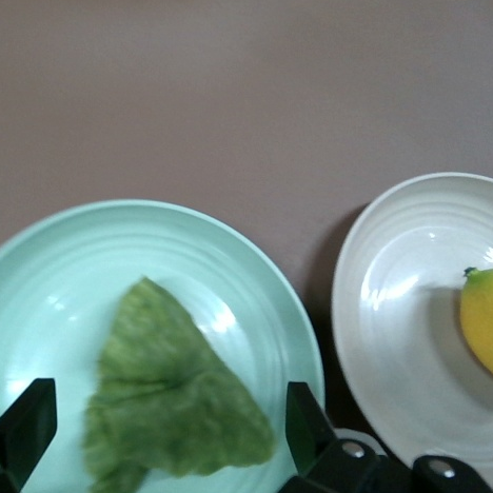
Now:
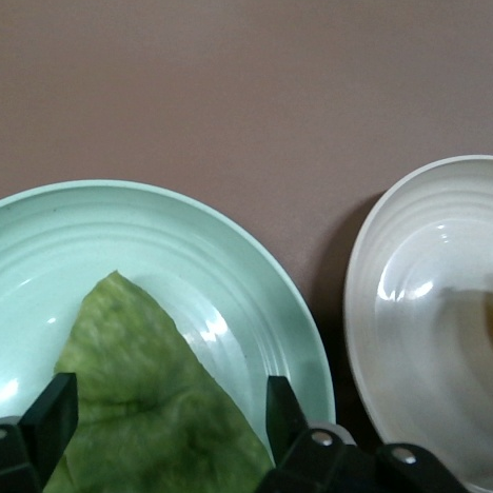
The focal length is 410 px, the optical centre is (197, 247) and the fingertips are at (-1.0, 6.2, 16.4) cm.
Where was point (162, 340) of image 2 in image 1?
[183, 331]
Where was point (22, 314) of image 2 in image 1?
[68, 310]
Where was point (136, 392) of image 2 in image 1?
[163, 373]
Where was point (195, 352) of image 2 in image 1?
[208, 341]
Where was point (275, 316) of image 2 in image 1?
[274, 311]
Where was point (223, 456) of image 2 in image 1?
[233, 424]
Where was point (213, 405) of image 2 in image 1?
[224, 383]
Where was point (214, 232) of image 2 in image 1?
[224, 242]
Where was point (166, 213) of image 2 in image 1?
[184, 226]
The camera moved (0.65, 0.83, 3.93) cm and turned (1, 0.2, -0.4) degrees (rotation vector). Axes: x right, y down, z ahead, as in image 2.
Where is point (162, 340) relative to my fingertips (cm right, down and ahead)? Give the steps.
In image 1: (183, 331)
Lens distortion: small
Without the rotation = (183, 331) rotated by (-1, -0.2, 0.4) degrees = (181, 338)
Shift in x = 181 - 162 = 19 px
Pixels from centre = 181 - 197 = -16 px
Depth = (focal length * move right - pixels from centre * move ahead) / shift = (410 * 0.65 - (-16) * 3.93) / 19 = (266.5 - (-62.88)) / 19 = 329.38 / 19 = 17.3 cm
Right of the camera = (x - centre x) * depth / focal length = (162 - 197) * 17.3 / 410 = -1.5 cm
Down from the camera = (y - centre y) * depth / focal length = (340 - 247) * 17.3 / 410 = 3.9 cm
Offset = (right, down, depth) - fingertips = (-1.5, 3.9, 17.3) - (-1.0, 6.2, 16.4) = (-0.5, -2.3, 0.9) cm
Is that point where the fingertips would close? no
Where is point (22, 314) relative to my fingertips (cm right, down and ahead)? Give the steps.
In image 1: (68, 310)
Lens distortion: small
Without the rotation = (68, 310) rotated by (-1, -0.2, 0.4) degrees = (66, 317)
Shift in x = 66 - 22 = 44 px
Pixels from centre = 66 - 197 = -131 px
Depth = (focal length * move right - pixels from centre * move ahead) / shift = (410 * 0.65 - (-131) * 3.93) / 44 = (266.5 - (-514.83)) / 44 = 781.33 / 44 = 17.8 cm
Right of the camera = (x - centre x) * depth / focal length = (22 - 197) * 17.8 / 410 = -7.6 cm
Down from the camera = (y - centre y) * depth / focal length = (314 - 247) * 17.8 / 410 = 2.9 cm
Offset = (right, down, depth) - fingertips = (-7.6, 2.9, 17.8) - (-1.0, 6.2, 16.4) = (-6.6, -3.3, 1.4) cm
Is that point where the fingertips would close? no
